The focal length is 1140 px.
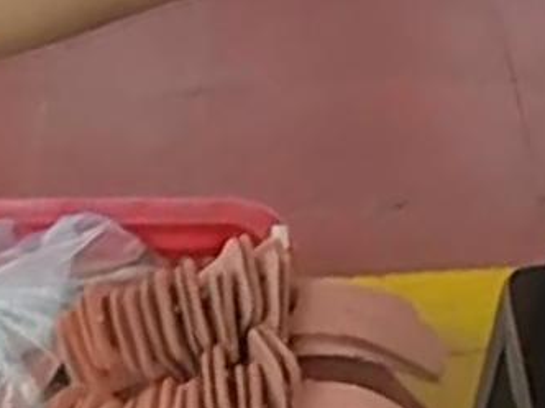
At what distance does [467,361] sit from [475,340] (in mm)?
25

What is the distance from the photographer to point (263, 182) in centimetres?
132.1

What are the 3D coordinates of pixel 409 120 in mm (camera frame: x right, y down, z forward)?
(171, -104, 1416)

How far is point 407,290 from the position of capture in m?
1.248

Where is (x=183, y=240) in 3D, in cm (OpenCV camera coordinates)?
(-5.2, 2.1, 66.2)

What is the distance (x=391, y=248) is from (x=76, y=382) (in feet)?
2.638

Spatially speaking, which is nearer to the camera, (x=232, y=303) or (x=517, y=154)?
(x=232, y=303)

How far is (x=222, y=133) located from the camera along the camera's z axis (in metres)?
1.325

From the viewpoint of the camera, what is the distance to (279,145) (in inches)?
52.76

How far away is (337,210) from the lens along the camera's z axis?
4.349ft

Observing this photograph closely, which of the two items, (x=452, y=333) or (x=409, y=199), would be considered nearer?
(x=452, y=333)

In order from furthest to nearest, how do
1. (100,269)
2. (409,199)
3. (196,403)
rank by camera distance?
(409,199), (100,269), (196,403)

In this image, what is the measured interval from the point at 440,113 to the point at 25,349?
94.8 cm

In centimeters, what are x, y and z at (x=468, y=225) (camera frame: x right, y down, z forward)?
(23.6, 2.6, 136.1)

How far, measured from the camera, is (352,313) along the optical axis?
121.7 cm

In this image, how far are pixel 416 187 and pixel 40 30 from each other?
97.9 centimetres

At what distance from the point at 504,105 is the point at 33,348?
3.268 ft

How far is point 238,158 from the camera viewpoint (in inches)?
52.11

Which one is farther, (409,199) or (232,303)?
(409,199)

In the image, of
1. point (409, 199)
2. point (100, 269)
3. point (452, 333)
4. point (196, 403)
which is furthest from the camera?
point (409, 199)

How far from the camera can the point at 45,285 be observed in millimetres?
591

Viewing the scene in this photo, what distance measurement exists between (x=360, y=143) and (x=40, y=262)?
820 millimetres

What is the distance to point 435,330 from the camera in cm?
120.5
